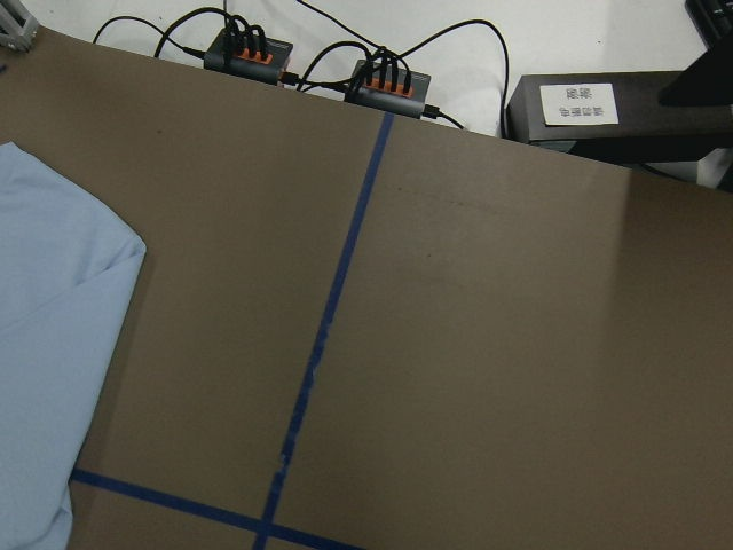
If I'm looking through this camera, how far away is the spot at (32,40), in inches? About 21.4 in.
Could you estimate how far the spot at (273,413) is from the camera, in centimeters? 46.3 cm or so.
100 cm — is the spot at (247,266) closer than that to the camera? yes
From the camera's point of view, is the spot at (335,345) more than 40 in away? no
